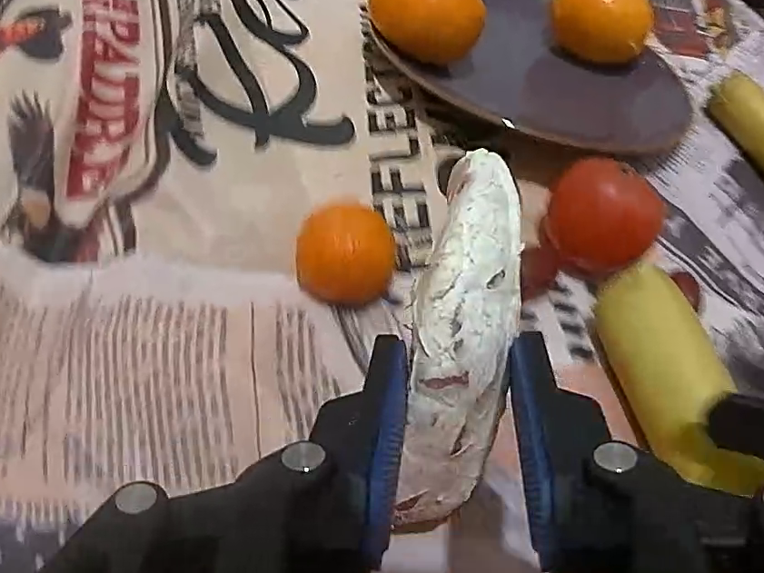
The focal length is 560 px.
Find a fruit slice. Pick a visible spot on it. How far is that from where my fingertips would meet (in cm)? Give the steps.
Where the fingertips would meet: at (462, 354), depth ~ 13.1 cm
Fruit slice: at (470, 278), depth ~ 12.5 cm
Forward = object depth - fingertip depth = 12.5 - 13.1 = -0.6 cm
Right of the fingertips ~ 0.2 cm
Down from the fingertips ~ -1.9 cm
Distance = sqrt(forward**2 + right**2 + down**2) = sqrt((-0.6)**2 + 0.2**2 + (-1.9)**2) = 2.0 cm
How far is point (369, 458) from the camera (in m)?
0.080
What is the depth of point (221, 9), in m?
0.275
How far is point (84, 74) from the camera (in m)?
0.222
